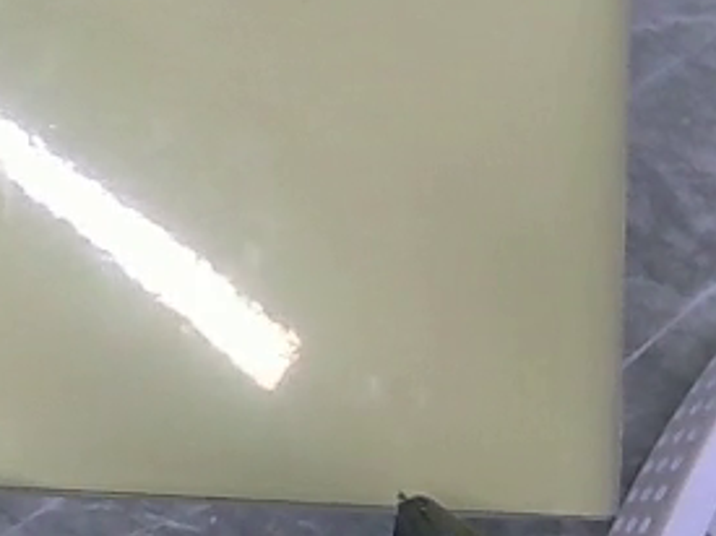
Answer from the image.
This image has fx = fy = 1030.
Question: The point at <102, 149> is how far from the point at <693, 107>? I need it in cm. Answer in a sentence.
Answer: The actual distance between the point at <693, 107> and the point at <102, 149> is close to 30.0cm.

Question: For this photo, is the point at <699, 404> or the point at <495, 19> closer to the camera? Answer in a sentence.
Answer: Looking at the point at <699, 404> and the point at <495, 19>, what sits nearer the lens is the point at <495, 19>.

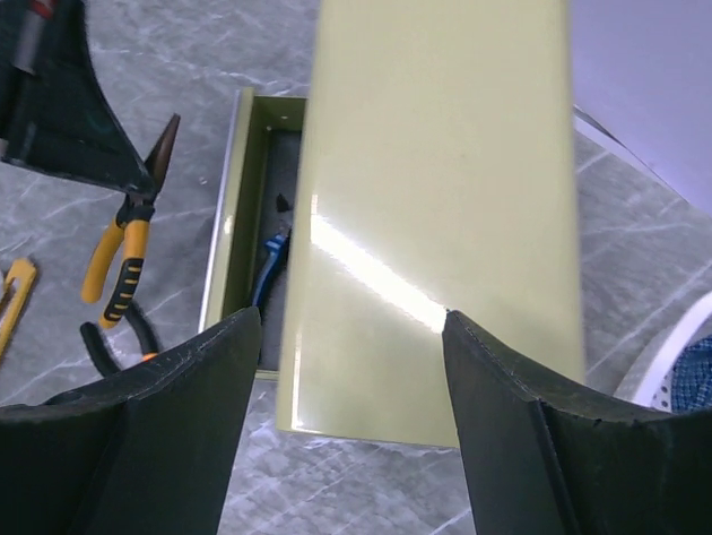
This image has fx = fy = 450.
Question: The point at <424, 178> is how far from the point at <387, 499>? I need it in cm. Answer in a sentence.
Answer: The actual distance between the point at <387, 499> and the point at <424, 178> is close to 28.1cm.

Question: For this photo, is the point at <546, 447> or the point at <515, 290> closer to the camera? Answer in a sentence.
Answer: Looking at the point at <546, 447> and the point at <515, 290>, what sits nearer the lens is the point at <546, 447>.

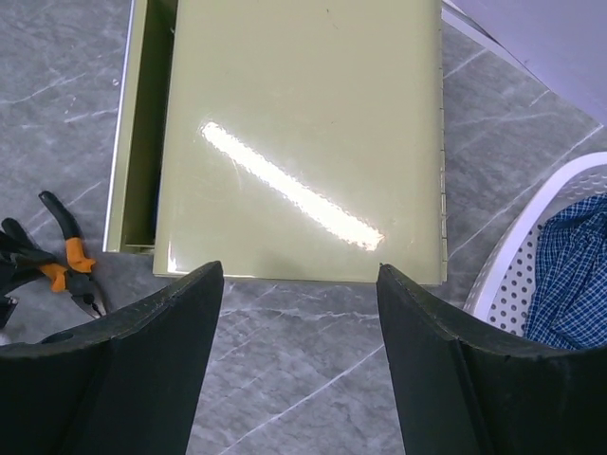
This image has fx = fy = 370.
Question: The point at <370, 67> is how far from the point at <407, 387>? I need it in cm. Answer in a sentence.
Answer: The actual distance between the point at <407, 387> and the point at <370, 67> is close to 15.4cm.

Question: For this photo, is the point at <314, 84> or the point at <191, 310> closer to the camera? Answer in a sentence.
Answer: Looking at the point at <314, 84> and the point at <191, 310>, what sits nearer the lens is the point at <191, 310>.

